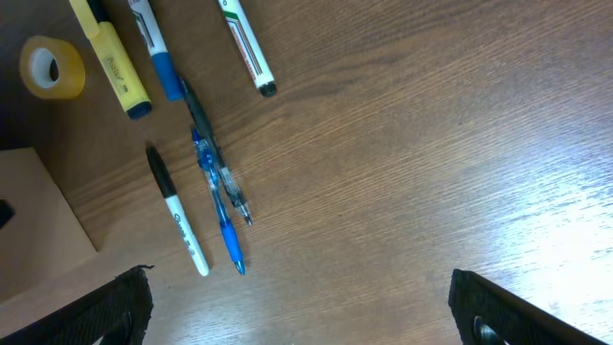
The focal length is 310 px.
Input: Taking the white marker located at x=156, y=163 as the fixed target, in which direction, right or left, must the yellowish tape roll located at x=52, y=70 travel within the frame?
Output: right
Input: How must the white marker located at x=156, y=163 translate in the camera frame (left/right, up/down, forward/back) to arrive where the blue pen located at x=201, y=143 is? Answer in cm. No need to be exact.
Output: 5 right; 2 up; 2 back
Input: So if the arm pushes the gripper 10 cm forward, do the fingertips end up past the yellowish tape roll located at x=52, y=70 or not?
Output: no
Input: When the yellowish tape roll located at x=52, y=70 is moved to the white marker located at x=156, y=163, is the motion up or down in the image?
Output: down
